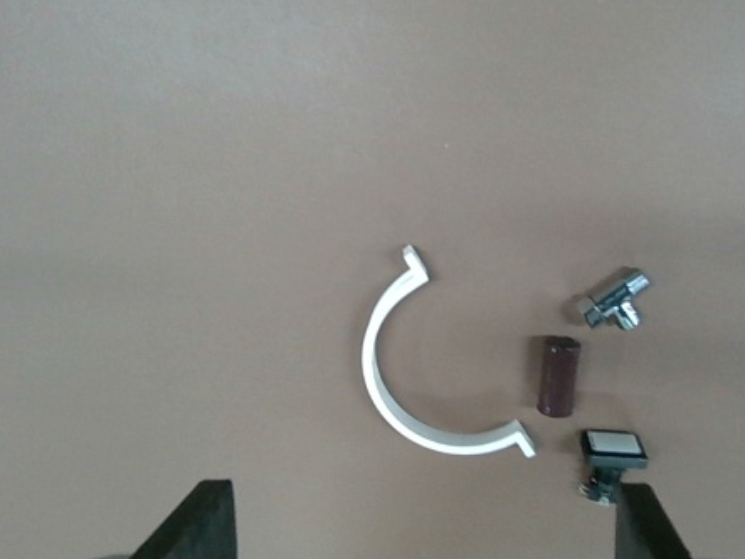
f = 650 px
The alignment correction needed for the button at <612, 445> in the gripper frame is 13.1 centimeters to the right and 11.3 centimeters down.
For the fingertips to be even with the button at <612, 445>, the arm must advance 36.7 centimeters.
